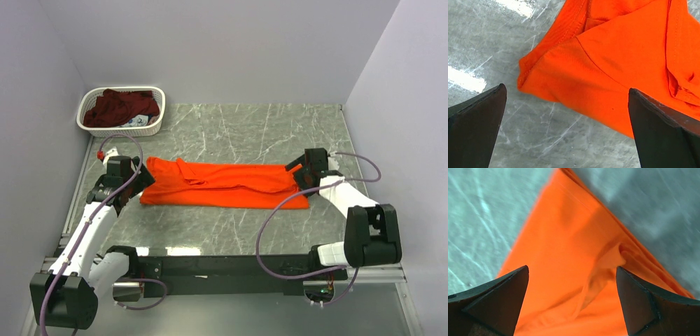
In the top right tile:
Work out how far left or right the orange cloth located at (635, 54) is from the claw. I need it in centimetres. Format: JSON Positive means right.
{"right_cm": 7.8}

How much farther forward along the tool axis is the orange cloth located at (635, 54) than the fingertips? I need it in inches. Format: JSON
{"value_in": 3.8}

